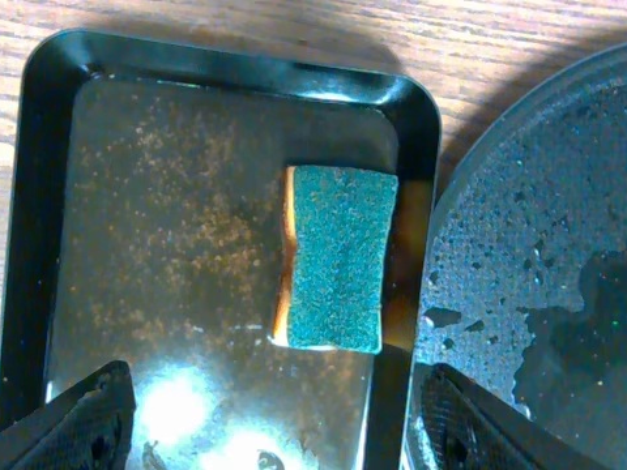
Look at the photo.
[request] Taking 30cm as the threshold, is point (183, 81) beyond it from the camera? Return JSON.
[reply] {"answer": false}
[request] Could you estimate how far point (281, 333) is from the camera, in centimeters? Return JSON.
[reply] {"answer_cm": 21}
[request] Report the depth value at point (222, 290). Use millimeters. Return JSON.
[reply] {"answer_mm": 222}
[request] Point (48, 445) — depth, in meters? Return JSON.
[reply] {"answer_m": 0.06}
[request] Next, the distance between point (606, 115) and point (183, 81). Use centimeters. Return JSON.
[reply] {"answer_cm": 24}
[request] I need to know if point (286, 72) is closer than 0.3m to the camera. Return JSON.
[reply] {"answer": true}
